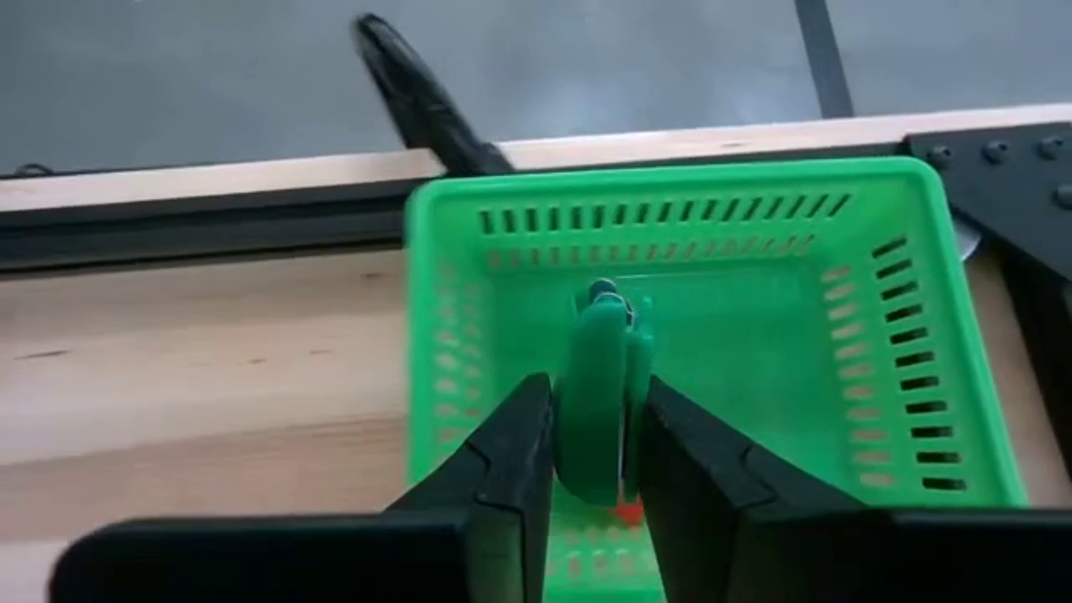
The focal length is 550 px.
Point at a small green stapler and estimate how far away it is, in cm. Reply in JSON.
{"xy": [600, 392], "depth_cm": 9.3}
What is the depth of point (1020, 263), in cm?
19.2
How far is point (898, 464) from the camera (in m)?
0.168
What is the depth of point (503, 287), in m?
0.200
